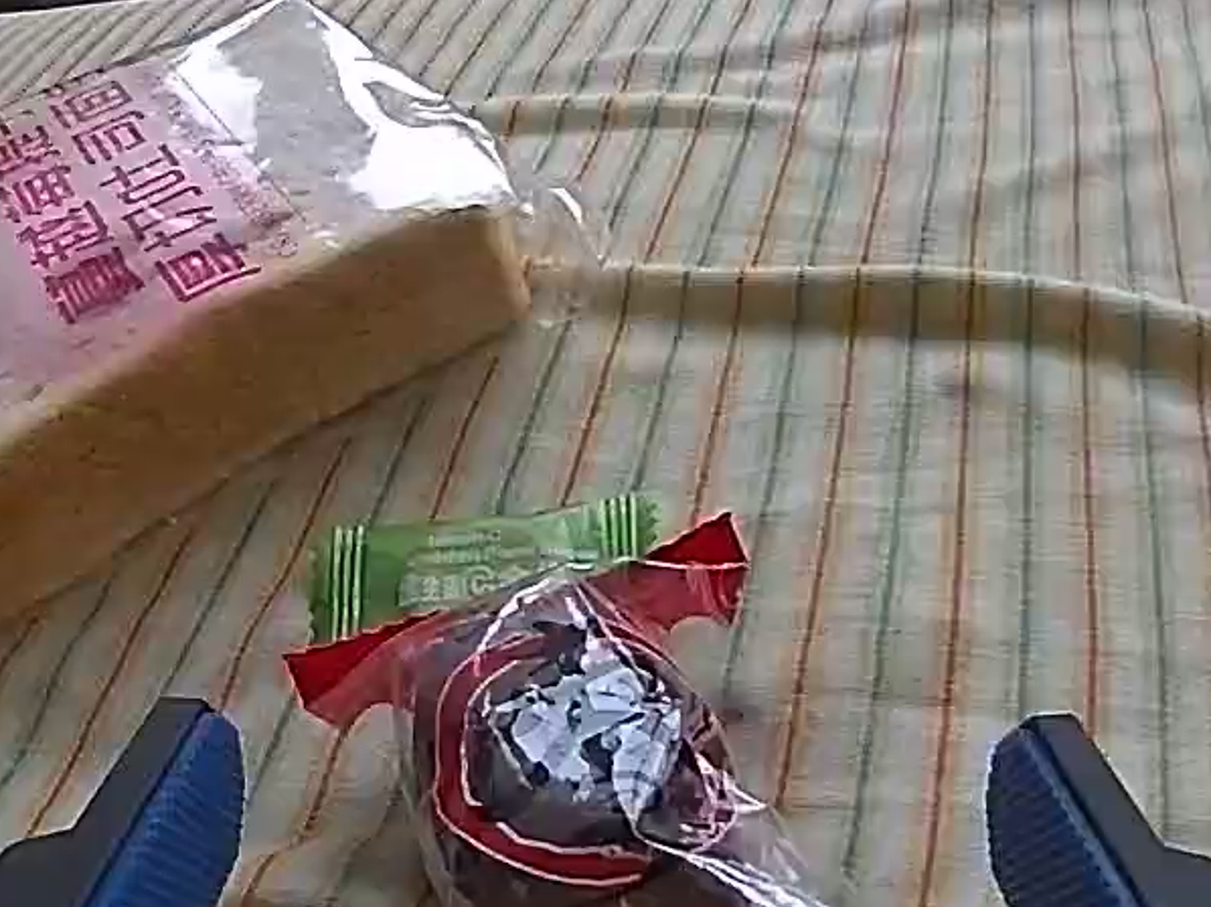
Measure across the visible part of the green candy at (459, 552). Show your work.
Physical size ≈ 4.9 cm
Opposite edges: (307, 590), (657, 504)
Size in the image = sqrt((657 - 307)^2 + (590 - 504)^2) = 360 px
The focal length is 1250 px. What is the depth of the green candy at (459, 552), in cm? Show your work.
Distance from the camera = focal length * physical size / size in the image = 1250 * 4.9 / 360 = 17.0 cm
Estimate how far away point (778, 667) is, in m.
0.151
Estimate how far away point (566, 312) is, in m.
0.205
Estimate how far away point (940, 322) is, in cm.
19.3
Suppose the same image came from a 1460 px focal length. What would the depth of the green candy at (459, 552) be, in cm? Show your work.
Distance from the camera = focal length * physical size / size in the image = 1460 * 4.9 / 360 = 19.9 cm
